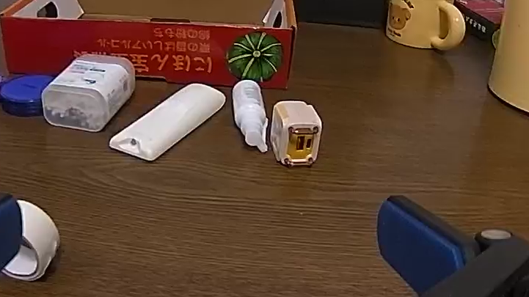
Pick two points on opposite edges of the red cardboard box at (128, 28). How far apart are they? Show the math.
Real size ≈ 33.0 cm
Opposite edges: (0, 23), (295, 35)
Size in the image = √((295 − 0)² + (35 − 23)²) = 295 px
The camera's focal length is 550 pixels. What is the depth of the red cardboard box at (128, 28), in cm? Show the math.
Distance from the camera = focal length × real size / size in the image = 550 × 33.0 / 295 = 61.5 cm
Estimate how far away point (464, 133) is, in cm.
50.6
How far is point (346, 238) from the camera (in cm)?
36.2
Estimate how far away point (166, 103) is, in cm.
51.8
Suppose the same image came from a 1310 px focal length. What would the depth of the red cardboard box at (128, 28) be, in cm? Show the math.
Distance from the camera = focal length × real size / size in the image = 1310 × 33.0 / 295 = 146.5 cm
